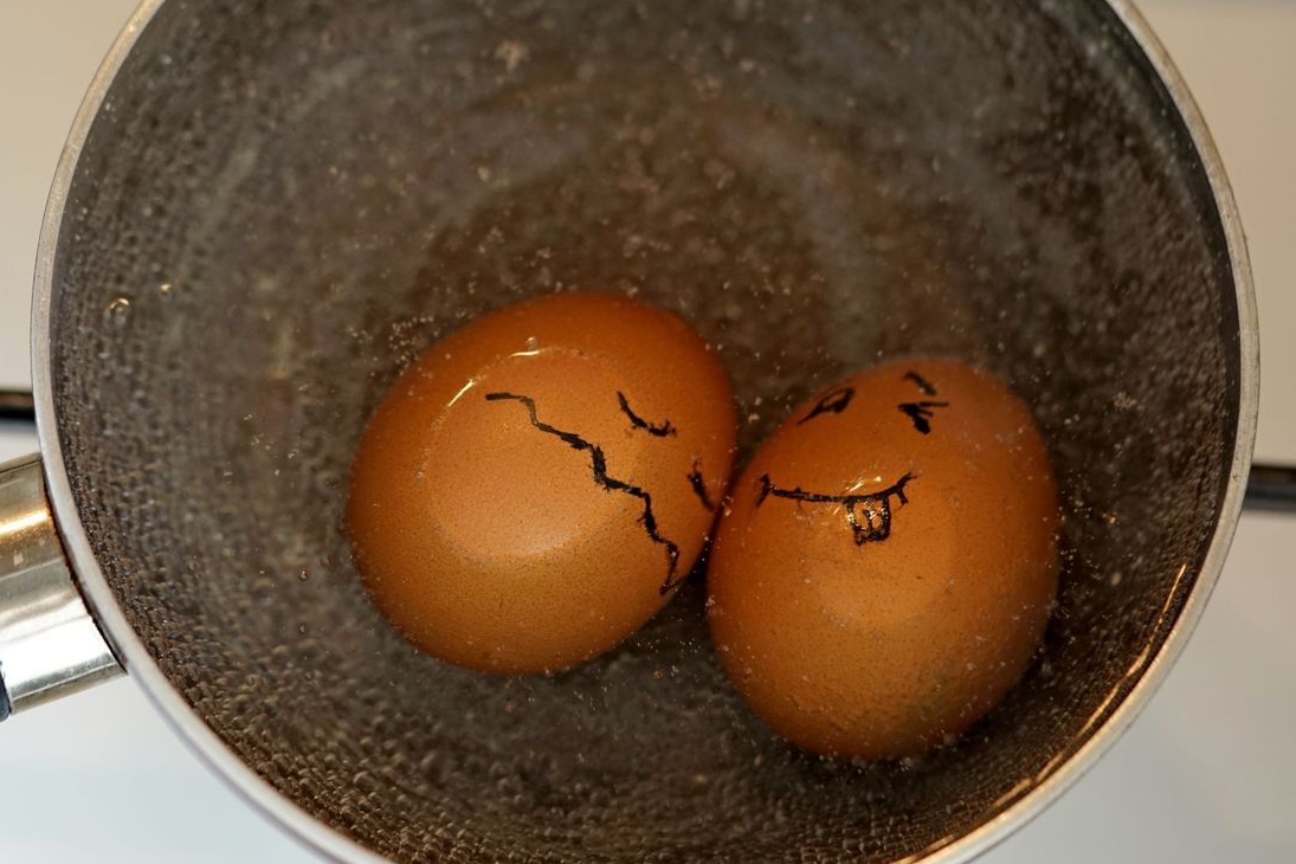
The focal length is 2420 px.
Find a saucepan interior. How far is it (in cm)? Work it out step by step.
Pixel: (702, 180)
Endpoints: (65, 498), (1192, 126)
Apparent size = sqrt((1192 - 65)^2 + (498 - 126)^2) = 1187 px
Real size: about 16.3 cm
Depth = focal length * real size / apparent size = 2420 * 16.3 / 1187 = 33.2 cm
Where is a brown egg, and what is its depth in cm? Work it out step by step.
Pixel: (885, 560)
Endpoints: (804, 747), (977, 369)
Apparent size = sqrt((977 - 804)^2 + (747 - 369)^2) = 416 px
Real size: about 5.3 cm
Depth = focal length * real size / apparent size = 2420 * 5.3 / 416 = 30.8 cm
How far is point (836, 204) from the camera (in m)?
0.348
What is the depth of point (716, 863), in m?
0.313
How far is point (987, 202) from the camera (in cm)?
34.2
